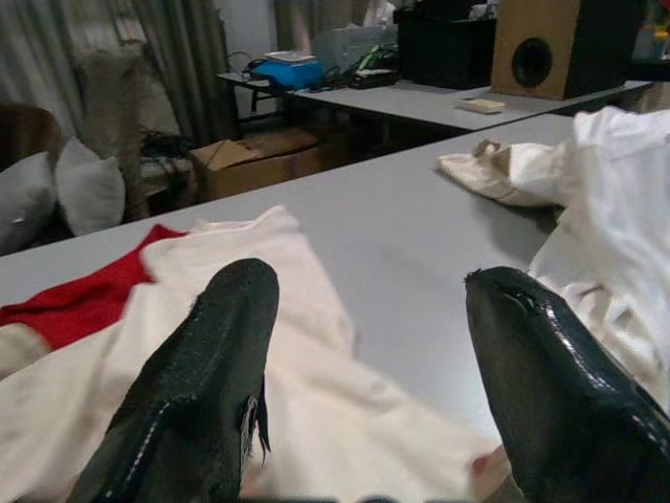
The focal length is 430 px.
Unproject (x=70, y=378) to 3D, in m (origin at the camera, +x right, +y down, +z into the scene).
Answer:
(-0.143, 0.068, 0.225)

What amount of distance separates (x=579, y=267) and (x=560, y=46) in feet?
2.710

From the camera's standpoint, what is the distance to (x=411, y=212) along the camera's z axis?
0.523 metres

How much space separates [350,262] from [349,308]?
76 mm

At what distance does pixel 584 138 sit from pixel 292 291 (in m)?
0.282

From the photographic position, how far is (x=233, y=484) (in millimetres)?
74

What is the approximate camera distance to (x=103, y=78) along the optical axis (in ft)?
3.553

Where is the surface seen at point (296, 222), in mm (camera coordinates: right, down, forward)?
(-48, -33, 490)

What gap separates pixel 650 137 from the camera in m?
0.346

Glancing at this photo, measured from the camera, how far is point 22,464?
0.184m

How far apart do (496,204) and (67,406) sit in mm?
474

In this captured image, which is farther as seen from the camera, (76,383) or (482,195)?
(482,195)

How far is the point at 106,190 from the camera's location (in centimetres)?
104.3

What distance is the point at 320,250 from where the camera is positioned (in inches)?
17.75

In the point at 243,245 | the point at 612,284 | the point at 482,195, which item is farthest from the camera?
the point at 482,195

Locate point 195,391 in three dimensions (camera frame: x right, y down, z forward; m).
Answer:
(-0.020, 0.020, 0.060)

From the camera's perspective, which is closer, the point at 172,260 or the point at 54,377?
the point at 54,377

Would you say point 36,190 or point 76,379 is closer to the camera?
point 76,379

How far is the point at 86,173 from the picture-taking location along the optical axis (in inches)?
41.33

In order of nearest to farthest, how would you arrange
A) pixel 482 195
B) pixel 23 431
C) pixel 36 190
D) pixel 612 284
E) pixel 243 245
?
pixel 23 431, pixel 612 284, pixel 243 245, pixel 482 195, pixel 36 190

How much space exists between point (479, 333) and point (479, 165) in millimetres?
544

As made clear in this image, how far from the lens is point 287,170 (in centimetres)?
132.8

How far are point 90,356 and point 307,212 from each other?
338 mm
